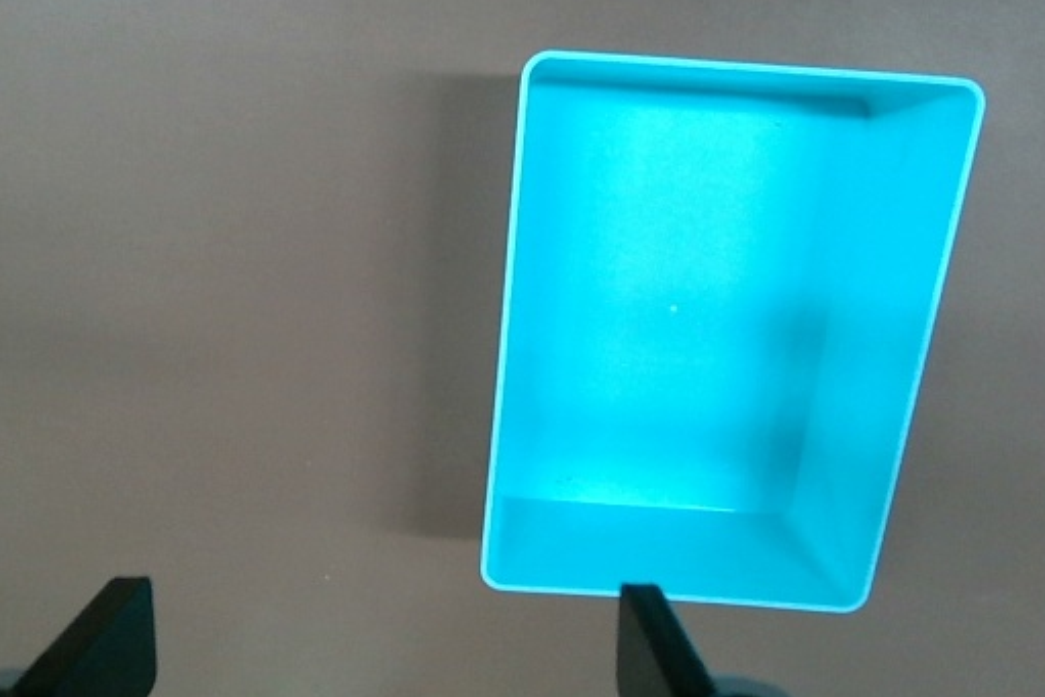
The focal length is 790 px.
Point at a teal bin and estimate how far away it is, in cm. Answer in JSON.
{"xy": [735, 227], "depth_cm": 52.6}
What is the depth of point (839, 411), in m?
0.50
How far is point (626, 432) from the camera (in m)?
0.57
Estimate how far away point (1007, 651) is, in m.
0.61
